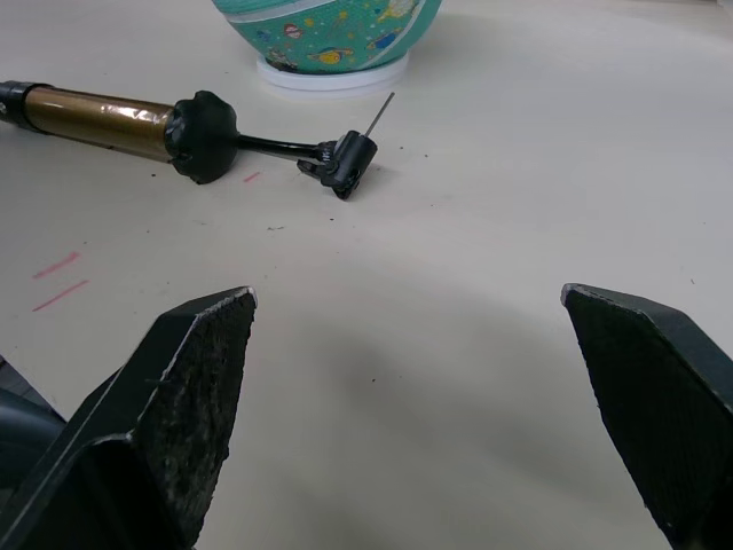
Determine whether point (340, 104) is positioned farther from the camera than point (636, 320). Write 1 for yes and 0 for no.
1
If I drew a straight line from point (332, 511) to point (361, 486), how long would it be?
Around 11 millimetres, point to point.
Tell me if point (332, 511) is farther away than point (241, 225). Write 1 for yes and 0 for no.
0
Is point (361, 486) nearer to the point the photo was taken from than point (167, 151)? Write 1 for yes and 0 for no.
1
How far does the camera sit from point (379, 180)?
It's roughly 230 millimetres from the lens.
